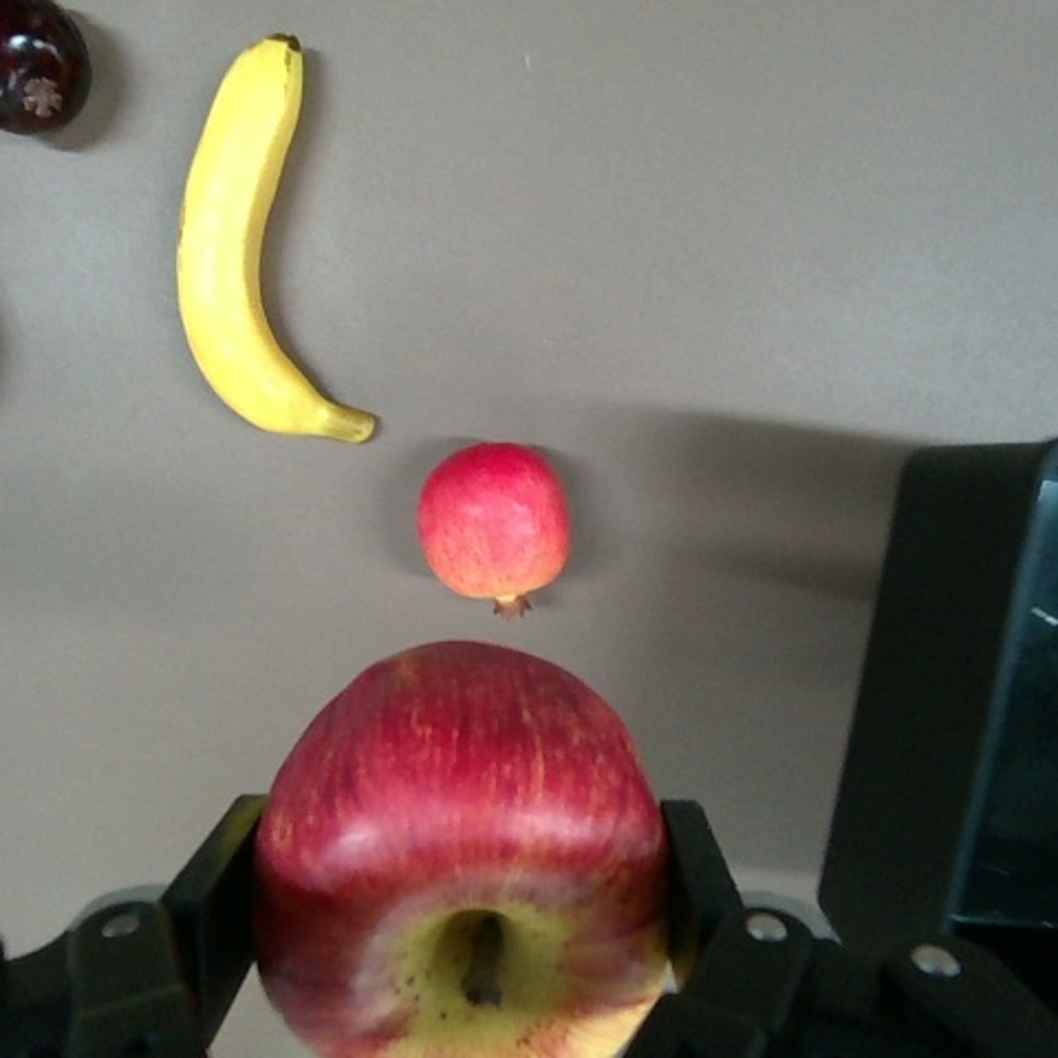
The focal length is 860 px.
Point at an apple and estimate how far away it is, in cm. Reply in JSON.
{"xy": [461, 854], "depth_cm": 11.8}
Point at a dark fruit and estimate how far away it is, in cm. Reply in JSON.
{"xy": [16, 65], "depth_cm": 37.1}
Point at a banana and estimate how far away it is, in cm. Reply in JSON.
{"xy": [236, 166], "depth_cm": 39.3}
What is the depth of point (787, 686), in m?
0.488
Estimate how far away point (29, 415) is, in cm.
45.2
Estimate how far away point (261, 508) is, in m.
0.464
